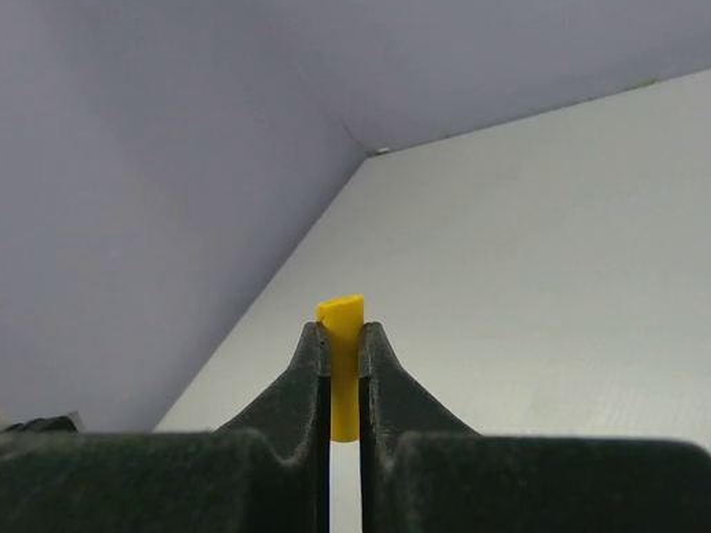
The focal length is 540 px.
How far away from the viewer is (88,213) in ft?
2.43

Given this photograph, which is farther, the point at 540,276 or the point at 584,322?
the point at 540,276

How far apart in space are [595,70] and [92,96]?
657mm

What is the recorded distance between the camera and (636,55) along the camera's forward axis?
23.74 inches

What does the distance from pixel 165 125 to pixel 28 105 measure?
0.587ft

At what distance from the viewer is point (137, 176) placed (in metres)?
0.78

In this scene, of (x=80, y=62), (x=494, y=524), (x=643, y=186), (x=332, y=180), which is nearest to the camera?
(x=494, y=524)

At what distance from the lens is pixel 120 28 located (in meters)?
0.76

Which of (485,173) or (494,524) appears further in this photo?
(485,173)

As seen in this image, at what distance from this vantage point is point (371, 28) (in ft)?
2.58

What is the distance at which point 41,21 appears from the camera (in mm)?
702

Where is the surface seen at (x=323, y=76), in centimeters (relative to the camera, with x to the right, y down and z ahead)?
(-5.5, -32.4, 92.4)

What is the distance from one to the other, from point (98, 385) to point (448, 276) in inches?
20.31

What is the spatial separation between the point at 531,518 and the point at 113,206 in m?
0.81

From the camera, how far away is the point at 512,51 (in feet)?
2.25

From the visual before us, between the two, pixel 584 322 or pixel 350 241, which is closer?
pixel 584 322

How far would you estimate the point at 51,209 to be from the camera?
0.71 m

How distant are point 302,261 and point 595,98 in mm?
462

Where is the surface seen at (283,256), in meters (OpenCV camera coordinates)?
(-0.124, -0.017, 0.924)

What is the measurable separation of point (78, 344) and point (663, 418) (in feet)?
2.29

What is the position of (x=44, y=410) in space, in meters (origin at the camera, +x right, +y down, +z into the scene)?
(-0.417, 0.192, 0.707)

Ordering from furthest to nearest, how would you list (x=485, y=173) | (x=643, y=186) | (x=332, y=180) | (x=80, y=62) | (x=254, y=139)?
(x=332, y=180)
(x=254, y=139)
(x=80, y=62)
(x=485, y=173)
(x=643, y=186)

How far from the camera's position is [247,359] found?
0.72m
